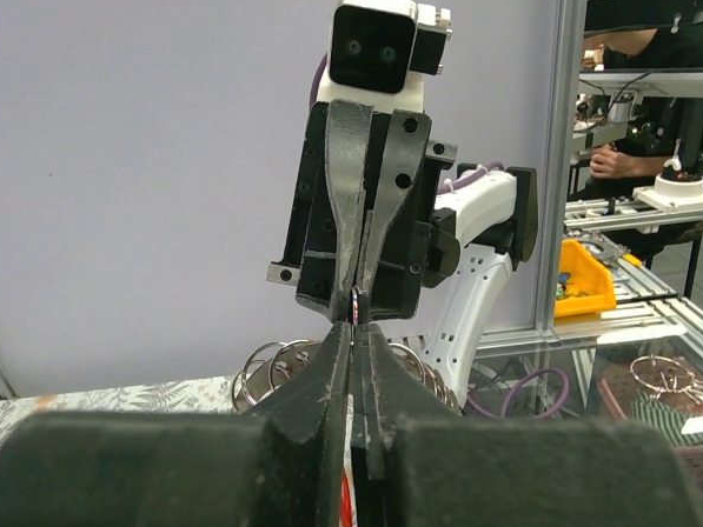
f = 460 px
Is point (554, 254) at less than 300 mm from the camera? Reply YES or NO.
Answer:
NO
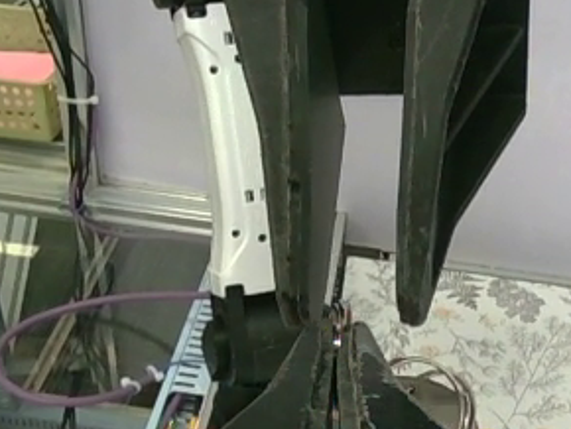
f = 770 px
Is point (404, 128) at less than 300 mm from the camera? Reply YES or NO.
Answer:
YES
